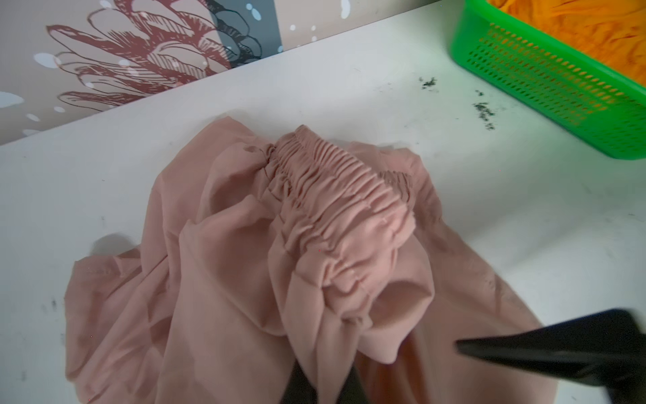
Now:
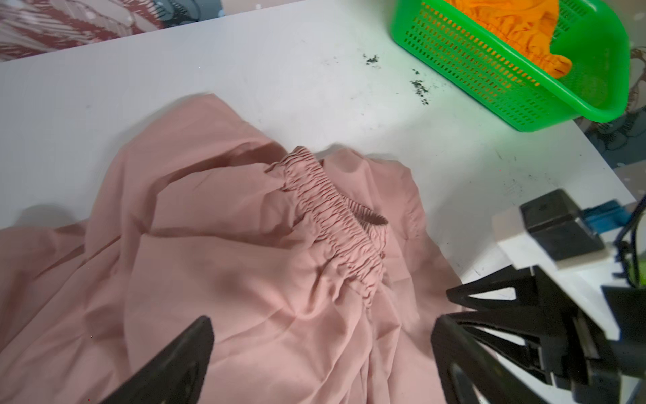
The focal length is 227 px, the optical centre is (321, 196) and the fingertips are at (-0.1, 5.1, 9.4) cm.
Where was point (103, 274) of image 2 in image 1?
[159, 287]
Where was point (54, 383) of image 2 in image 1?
[130, 387]
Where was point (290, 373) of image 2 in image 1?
out of view
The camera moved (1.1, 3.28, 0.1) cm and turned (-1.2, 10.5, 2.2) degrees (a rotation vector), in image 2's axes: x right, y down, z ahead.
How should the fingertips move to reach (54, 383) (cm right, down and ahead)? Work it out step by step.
Same point in image 1: (130, 387)
Lens distortion: small
Without the rotation = (130, 387) rotated by (1.2, -10.5, -2.2) degrees = (60, 425)
Parallax in y = 425 - 383 = 42 px
Pixels from centre = 425 - 196 = 229 px
Depth = (focal length * move down - pixels from centre * move ahead) / parallax = (227 * 3.28 - 229 * 0.1) / 42 = (744.56 - 22.9) / 42 = 721.66 / 42 = 17.2 cm
Right of the camera ~ -20.2 cm
Down from the camera ~ 13.2 cm
Offset = (right, down, depth) - fingertips = (-20.2, 13.2, 17.2) - (-0.1, 5.1, 9.4) = (-20.1, 8.1, 7.8) cm
Between the fingers? no
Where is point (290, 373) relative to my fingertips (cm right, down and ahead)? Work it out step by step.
Same point in image 1: out of view, so can't triangulate
Estimated depth ~ 17.5 cm
Right of the camera ~ -2.4 cm
Down from the camera ~ 12.7 cm
Offset = (right, down, depth) - fingertips = (-2.4, 12.7, 17.5) - (-0.1, 5.1, 9.4) = (-2.3, 7.6, 8.1) cm
Between the fingers? no
